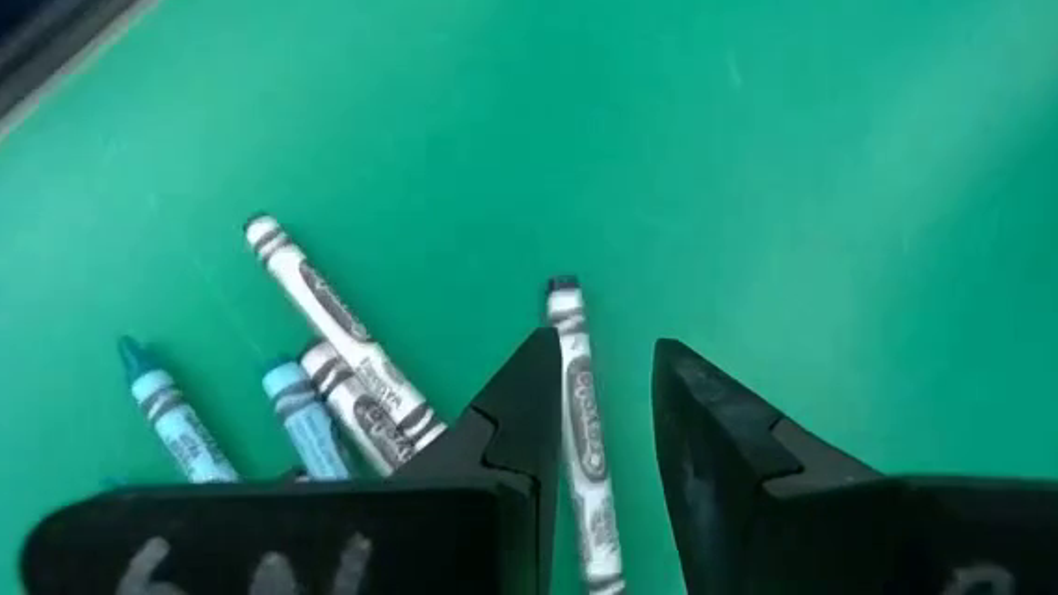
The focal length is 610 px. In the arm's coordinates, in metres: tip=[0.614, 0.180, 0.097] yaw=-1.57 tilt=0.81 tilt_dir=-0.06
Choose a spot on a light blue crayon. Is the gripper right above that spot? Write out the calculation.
Light blue crayon: pixel (183, 434)
Where the gripper would land: (581, 417)
Error right in the image ≈ -0.098 m
Error up in the image ≈ -0.005 m
Image right, in the arm's axes = (cos(yaw), sin(yaw)) = (cos(-1.57), sin(-1.57)) = (0.001, -1.000)
Image up, in the arm's axes = (-sin(yaw), cos(yaw)) = (1.000, 0.001)
Move = error right × image right + error up × image up = -0.098 × (0.001, -1.000) + (-0.005) × (1.000, 0.001) = (-0.005, 0.098) m
Goal = tip + move = (0.614, 0.180) + (-0.005, 0.098) = (0.609, 0.278) m
Length of the move = √((-0.005)² + 0.098²) = 0.098 m
Lined up (within 0.02 m)? 0.098 ≥ 0.02, so no
